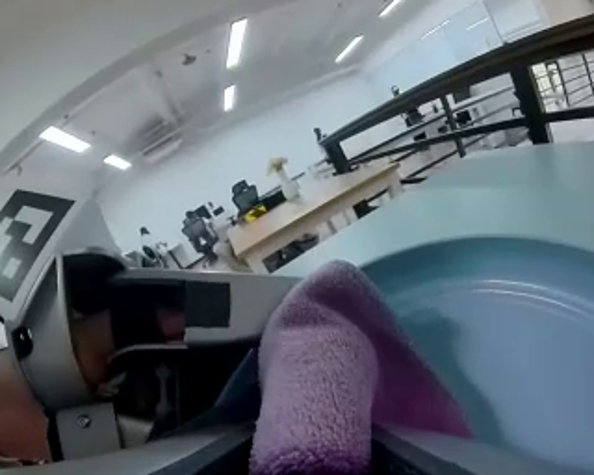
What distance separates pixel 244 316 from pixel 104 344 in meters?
0.07

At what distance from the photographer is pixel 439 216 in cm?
45.8

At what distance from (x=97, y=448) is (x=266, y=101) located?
6.34m

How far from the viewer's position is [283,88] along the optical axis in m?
5.71

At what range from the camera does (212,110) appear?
5.49 metres

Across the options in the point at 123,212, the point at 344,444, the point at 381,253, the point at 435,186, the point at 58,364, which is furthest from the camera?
the point at 123,212

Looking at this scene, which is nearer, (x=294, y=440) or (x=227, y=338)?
(x=294, y=440)

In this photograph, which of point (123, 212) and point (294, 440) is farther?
point (123, 212)

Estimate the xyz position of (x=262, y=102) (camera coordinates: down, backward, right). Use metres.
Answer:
(-2.808, -5.661, -0.722)

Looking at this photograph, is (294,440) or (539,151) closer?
(294,440)

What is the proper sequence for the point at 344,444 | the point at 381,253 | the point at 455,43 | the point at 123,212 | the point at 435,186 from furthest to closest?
1. the point at 123,212
2. the point at 455,43
3. the point at 435,186
4. the point at 381,253
5. the point at 344,444

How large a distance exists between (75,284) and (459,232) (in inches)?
16.83

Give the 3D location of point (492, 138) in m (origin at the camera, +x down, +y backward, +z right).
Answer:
(-1.283, -2.925, 2.335)

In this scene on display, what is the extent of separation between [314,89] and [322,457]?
6.63 m

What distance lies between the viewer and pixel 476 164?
616mm

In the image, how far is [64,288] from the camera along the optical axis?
0.10m

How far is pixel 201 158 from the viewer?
559.8 centimetres

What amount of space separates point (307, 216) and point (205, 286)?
105.3 centimetres

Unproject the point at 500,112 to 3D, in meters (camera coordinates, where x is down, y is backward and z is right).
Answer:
(-1.718, -3.037, 2.577)

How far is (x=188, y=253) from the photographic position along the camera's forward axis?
18.670 ft

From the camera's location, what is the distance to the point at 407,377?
0.10m

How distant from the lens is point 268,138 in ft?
18.83

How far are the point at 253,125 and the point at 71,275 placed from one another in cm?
610.7
